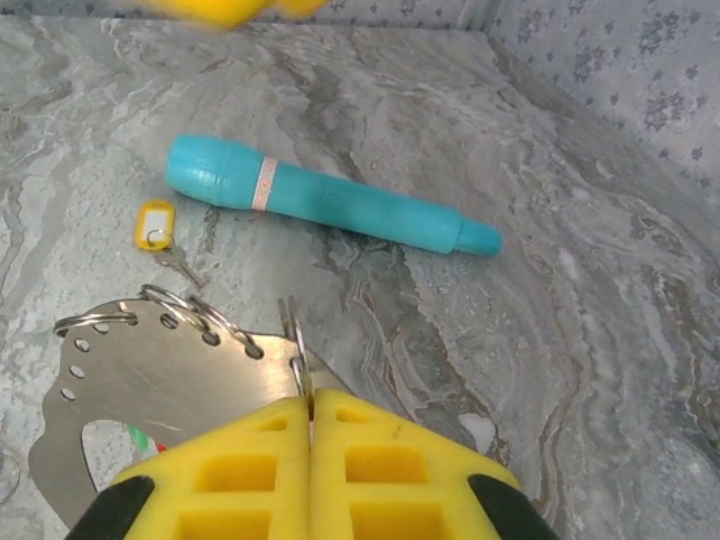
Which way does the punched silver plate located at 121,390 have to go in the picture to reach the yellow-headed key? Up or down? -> up
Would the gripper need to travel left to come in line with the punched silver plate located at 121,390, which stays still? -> yes
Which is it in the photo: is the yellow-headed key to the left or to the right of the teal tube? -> left
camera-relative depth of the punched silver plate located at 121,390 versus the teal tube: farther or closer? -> closer
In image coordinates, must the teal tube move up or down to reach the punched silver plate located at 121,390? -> down
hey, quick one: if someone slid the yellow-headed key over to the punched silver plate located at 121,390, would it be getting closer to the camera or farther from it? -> closer
